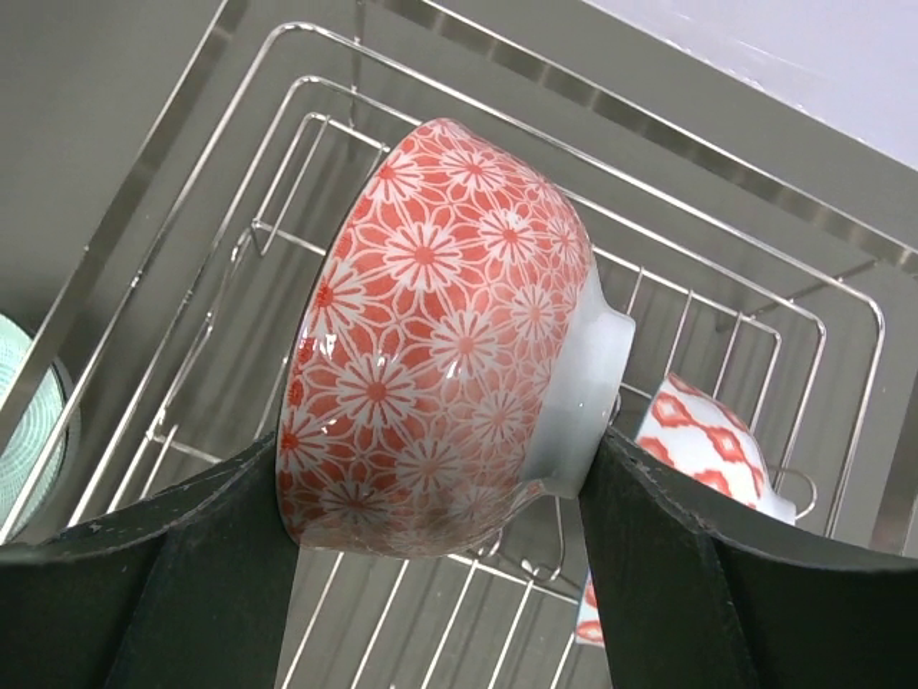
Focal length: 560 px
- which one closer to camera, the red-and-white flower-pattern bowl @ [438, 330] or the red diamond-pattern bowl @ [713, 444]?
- the red-and-white flower-pattern bowl
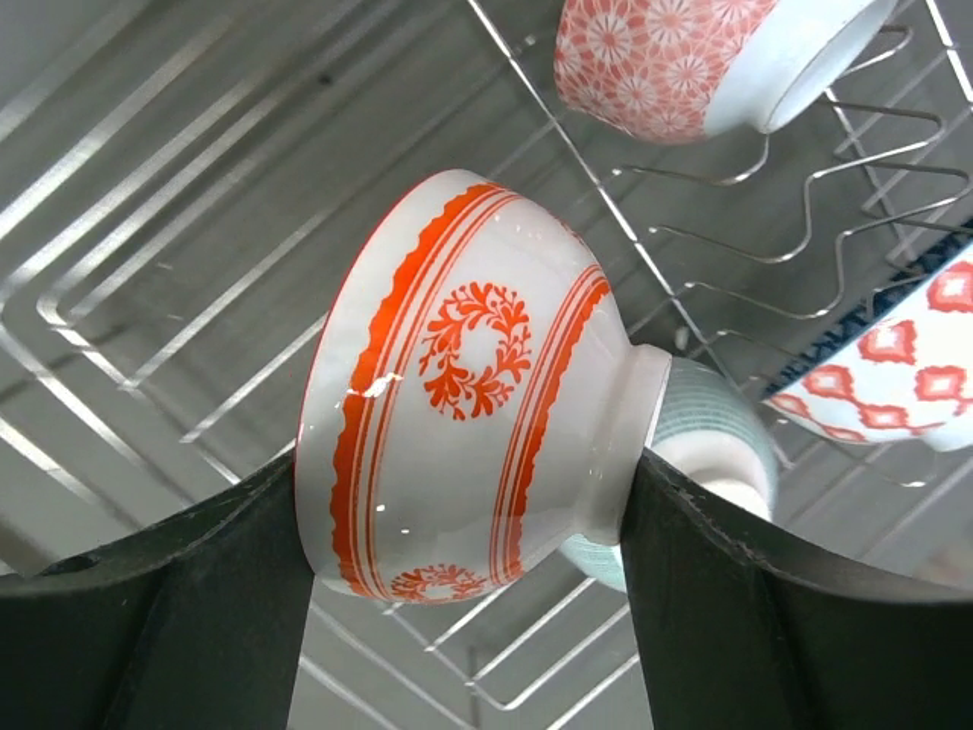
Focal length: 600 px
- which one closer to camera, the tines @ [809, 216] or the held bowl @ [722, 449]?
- the held bowl
